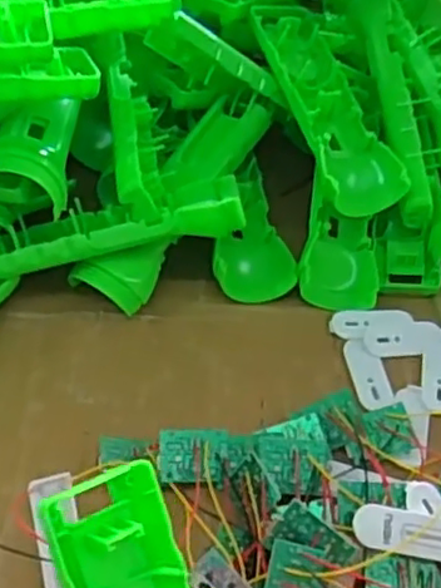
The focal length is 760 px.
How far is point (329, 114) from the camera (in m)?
0.452
